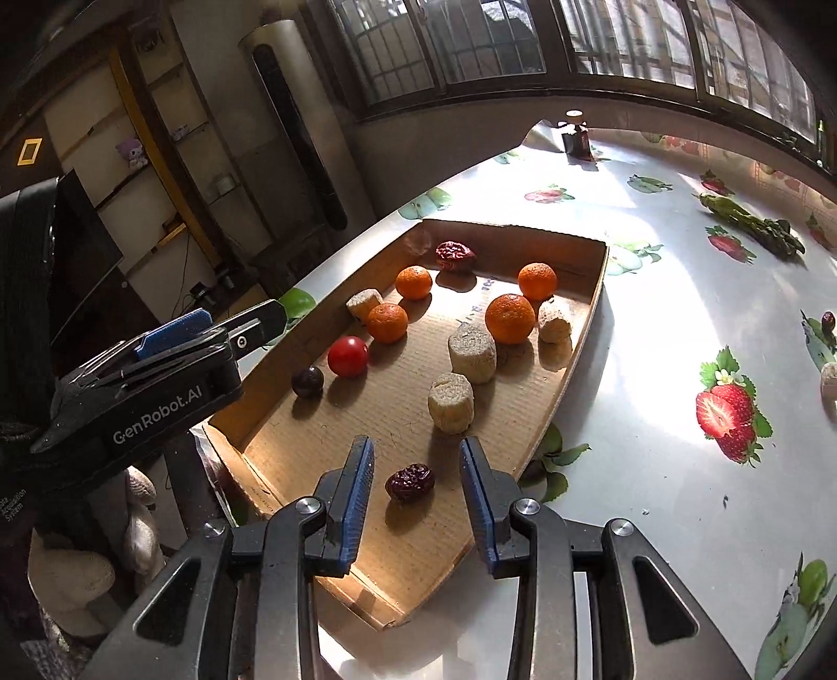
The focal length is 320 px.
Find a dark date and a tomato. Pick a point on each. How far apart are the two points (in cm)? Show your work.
Dark date: at (411, 483), depth ≈ 16.5 cm
Tomato: at (347, 355), depth ≈ 23.6 cm
Gap across the image ≈ 8.5 cm
Depth gap = 23.6 − 16.5 = 7.1 cm
Distance = √(gap across the image² + depth gap²) = √(8.5² + 7.1²) = 11.1 cm
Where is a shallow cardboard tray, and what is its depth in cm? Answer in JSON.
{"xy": [289, 440], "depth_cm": 22.6}
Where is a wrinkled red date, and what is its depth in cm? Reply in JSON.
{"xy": [454, 256], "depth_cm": 28.6}
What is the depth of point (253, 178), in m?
1.50
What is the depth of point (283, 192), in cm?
163.5
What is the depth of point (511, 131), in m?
1.12
